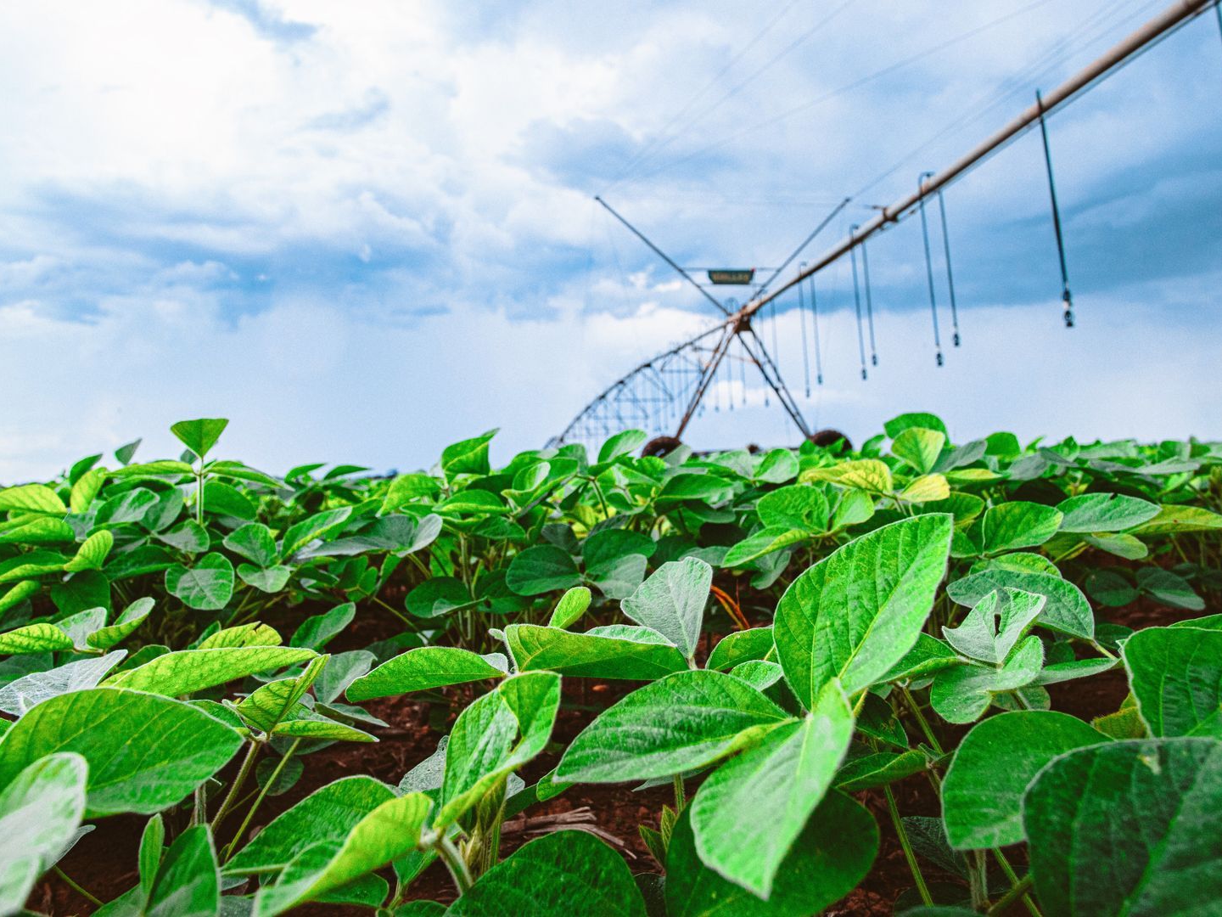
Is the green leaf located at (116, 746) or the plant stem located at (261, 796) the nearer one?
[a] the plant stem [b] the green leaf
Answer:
[b] the green leaf
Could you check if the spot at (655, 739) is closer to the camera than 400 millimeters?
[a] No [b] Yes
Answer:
[b] Yes
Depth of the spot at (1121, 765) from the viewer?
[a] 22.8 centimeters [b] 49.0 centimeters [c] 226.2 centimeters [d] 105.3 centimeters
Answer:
[a] 22.8 centimeters
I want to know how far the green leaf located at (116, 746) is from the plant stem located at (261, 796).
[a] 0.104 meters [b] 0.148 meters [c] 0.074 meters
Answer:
[b] 0.148 meters
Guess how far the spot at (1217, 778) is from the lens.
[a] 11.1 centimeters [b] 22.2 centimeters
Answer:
[b] 22.2 centimeters
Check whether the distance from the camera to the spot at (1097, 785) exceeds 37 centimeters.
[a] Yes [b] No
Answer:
[b] No
